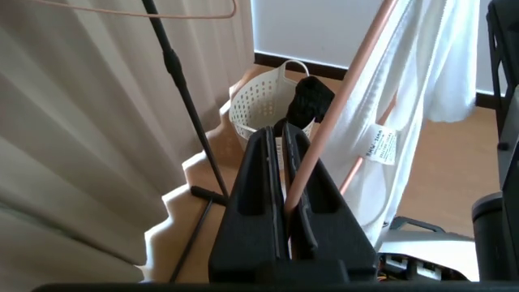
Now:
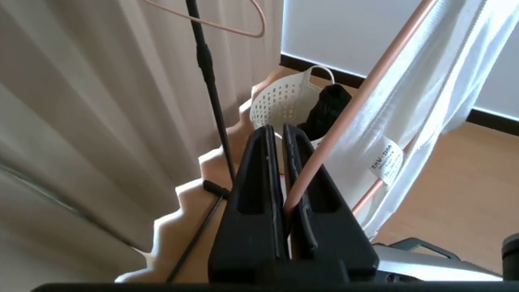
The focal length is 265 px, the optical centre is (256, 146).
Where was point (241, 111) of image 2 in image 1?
[221, 113]
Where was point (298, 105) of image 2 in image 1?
[277, 101]
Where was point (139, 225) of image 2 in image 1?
[130, 239]
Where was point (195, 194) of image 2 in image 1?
[183, 200]
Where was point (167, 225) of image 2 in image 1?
[158, 236]
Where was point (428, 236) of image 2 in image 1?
[414, 213]
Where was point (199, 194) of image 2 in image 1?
[187, 200]
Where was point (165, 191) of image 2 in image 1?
[151, 202]
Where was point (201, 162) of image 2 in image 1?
[185, 168]
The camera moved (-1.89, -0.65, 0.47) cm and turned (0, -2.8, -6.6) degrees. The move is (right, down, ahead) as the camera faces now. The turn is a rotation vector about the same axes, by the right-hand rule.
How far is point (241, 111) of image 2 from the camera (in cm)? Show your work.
Same point in image 1: (221, 113)
Lens distortion: small
With the camera's turn undone = (221, 113) rotated by (0, 2.8, 6.6) degrees = (238, 110)
Parallax in x = 238 - 241 = -3 px, too small to triangulate
Depth: about 139.0 cm
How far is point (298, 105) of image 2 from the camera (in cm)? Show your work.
Same point in image 1: (277, 101)
Lens distortion: small
With the camera's turn undone = (277, 101) rotated by (0, 2.8, 6.6) degrees = (295, 104)
Parallax in x = 295 - 298 = -3 px, too small to triangulate
Depth: about 133.7 cm
